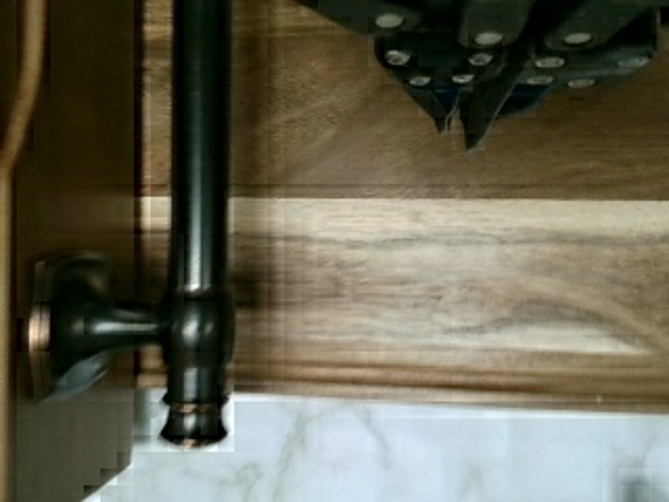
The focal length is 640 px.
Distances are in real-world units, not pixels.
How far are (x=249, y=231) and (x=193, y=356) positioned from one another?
0.085 metres

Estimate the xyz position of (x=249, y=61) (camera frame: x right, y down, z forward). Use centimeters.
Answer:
(-3.9, -8.8, 29.9)

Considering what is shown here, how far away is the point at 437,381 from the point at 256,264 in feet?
0.323

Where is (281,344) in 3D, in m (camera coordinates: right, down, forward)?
(-0.025, 0.043, 0.299)

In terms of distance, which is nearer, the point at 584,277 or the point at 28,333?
the point at 28,333

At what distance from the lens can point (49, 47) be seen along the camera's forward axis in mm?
230

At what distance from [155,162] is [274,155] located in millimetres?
57

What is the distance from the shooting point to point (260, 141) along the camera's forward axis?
0.979ft

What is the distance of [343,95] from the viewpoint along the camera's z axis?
293mm

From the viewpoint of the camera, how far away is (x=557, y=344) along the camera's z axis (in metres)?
0.281

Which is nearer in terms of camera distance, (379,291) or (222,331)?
(222,331)

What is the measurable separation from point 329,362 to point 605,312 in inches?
4.82

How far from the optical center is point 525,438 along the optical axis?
295 mm

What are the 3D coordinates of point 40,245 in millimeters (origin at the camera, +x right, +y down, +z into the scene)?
(-103, -2, 227)

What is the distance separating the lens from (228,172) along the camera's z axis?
23.9 centimetres

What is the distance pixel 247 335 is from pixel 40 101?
0.440 ft

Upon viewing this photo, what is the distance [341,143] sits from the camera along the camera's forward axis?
11.54 inches

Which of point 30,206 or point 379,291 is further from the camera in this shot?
point 379,291

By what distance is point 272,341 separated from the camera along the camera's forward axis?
30.0 cm

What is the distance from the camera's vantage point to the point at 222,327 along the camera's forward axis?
23.3cm

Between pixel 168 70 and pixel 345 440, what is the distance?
0.194 metres
